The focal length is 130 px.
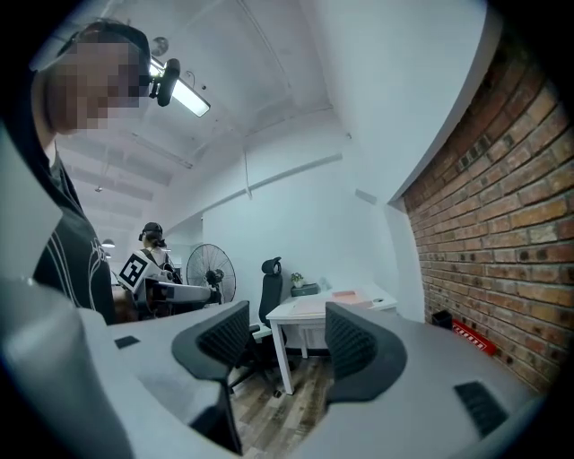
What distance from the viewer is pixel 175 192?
2511 millimetres

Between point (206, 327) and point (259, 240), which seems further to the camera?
point (259, 240)

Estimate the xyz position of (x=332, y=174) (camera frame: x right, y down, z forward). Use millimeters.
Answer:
(495, -635, 1379)

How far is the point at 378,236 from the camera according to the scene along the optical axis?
112.7 centimetres

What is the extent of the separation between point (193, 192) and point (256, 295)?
2.18 metres

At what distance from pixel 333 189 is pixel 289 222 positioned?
1.938 feet

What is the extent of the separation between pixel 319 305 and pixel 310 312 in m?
0.13

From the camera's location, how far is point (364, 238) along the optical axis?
1172 millimetres

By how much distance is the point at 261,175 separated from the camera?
5.420 ft

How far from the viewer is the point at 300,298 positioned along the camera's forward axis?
1092 mm

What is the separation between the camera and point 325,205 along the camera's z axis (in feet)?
4.46

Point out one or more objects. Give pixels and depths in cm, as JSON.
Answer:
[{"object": "pink box", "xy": [345, 297], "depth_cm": 84.4}]

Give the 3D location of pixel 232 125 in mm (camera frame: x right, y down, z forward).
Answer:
(-887, -1748, 1779)

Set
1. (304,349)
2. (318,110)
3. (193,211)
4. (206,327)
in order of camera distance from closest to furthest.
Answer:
(206,327) → (304,349) → (318,110) → (193,211)

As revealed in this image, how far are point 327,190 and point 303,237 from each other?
561mm

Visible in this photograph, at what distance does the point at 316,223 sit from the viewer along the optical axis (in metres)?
1.36

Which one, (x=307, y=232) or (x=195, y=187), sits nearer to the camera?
(x=307, y=232)

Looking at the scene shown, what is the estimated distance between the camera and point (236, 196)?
5.966ft
